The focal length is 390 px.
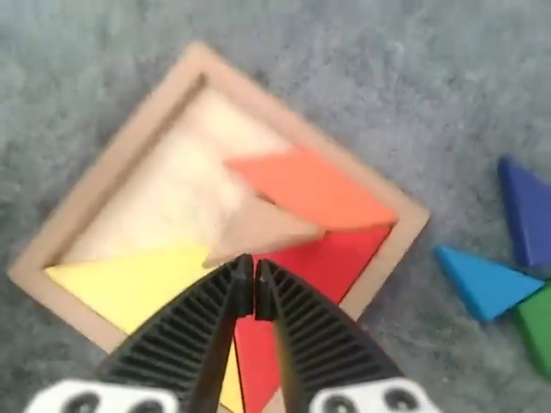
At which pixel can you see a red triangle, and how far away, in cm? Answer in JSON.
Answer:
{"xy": [337, 261], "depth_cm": 15.7}

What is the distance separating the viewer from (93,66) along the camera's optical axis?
166mm

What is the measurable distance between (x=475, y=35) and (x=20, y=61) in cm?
19.9

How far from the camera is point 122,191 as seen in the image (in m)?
0.161

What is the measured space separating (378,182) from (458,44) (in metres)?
0.076

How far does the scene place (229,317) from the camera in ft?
0.350

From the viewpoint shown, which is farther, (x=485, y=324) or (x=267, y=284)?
(x=485, y=324)

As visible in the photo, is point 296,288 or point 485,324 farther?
point 485,324

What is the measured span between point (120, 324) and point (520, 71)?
0.203 m

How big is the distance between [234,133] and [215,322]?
0.090 metres

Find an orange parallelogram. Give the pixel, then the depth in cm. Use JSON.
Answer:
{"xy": [312, 192], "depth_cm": 15.8}

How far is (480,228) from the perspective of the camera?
6.72 inches

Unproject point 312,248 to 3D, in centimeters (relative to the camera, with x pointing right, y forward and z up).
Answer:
(1.2, 15.7, -1.7)

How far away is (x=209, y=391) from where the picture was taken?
88 mm

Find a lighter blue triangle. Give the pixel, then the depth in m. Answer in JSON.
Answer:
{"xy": [481, 280], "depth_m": 0.157}

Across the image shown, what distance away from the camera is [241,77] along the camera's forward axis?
0.524ft

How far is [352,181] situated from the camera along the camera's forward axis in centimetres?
16.0

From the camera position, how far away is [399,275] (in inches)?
6.59

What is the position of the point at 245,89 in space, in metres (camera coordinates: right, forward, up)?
(-0.015, 0.159, 0.048)
